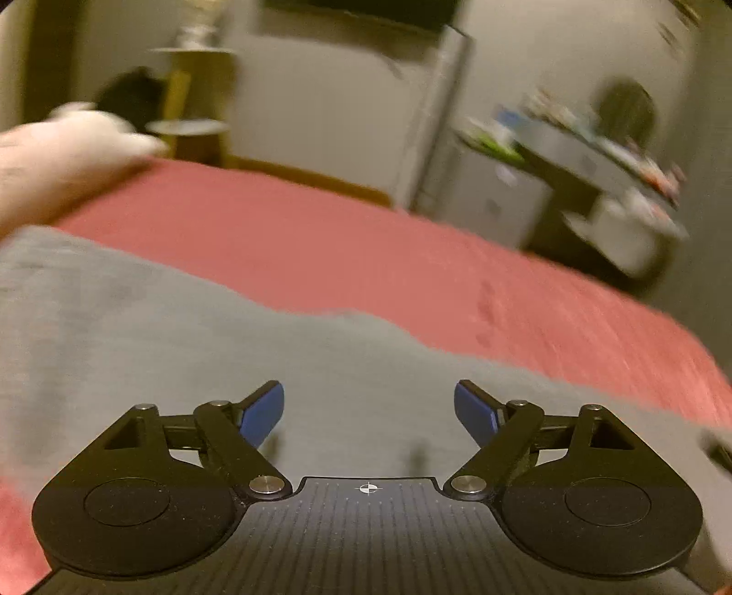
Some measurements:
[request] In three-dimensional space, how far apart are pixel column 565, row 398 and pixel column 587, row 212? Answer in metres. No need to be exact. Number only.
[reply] 1.4
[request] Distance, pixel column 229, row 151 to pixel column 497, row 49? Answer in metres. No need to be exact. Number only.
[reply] 1.5
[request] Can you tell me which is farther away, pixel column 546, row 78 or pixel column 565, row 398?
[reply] pixel column 546, row 78
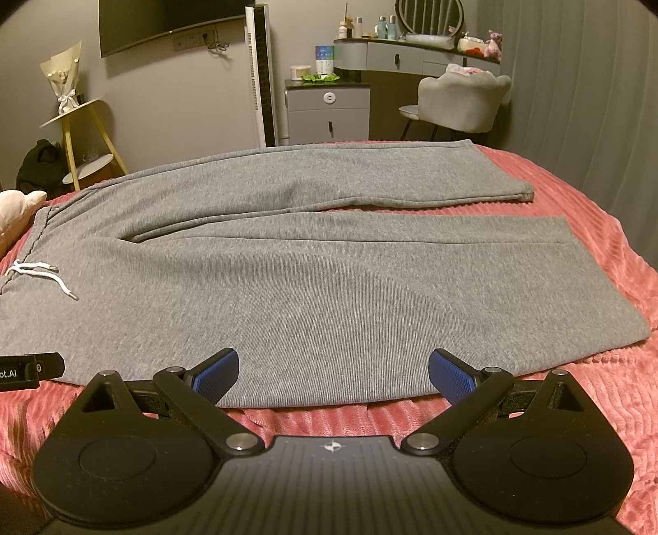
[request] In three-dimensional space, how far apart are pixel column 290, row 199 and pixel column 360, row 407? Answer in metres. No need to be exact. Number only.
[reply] 0.3
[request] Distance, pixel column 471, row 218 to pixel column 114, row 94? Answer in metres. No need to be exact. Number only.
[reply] 2.2
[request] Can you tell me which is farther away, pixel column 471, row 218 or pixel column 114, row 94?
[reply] pixel column 114, row 94
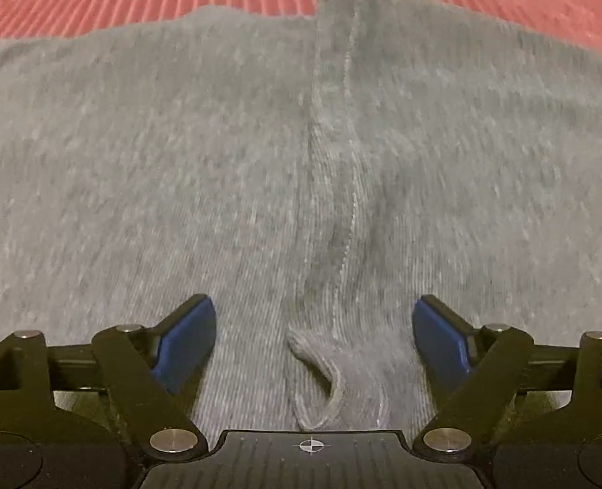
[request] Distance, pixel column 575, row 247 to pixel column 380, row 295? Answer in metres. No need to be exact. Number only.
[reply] 0.1
